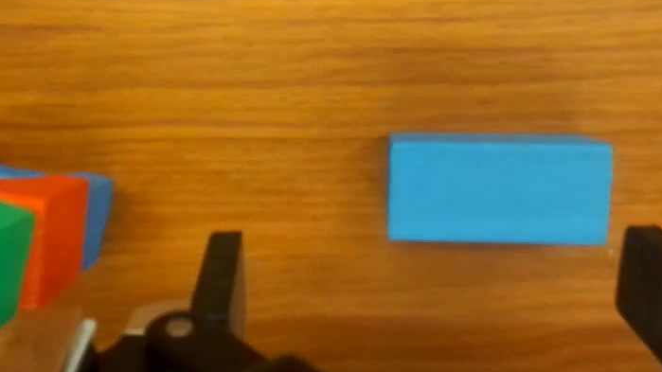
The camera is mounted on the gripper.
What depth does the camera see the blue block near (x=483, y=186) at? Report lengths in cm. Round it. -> 19 cm
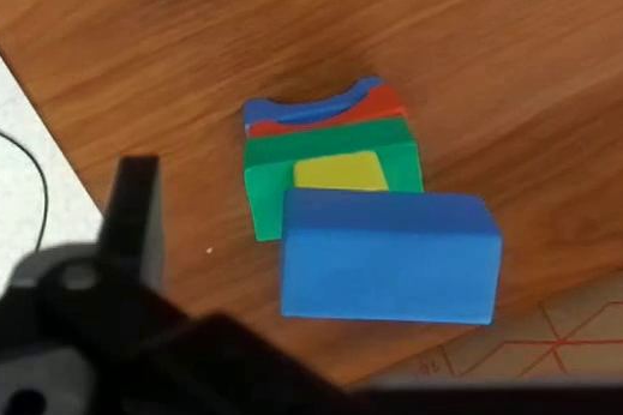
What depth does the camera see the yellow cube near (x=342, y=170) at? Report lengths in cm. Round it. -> 30 cm
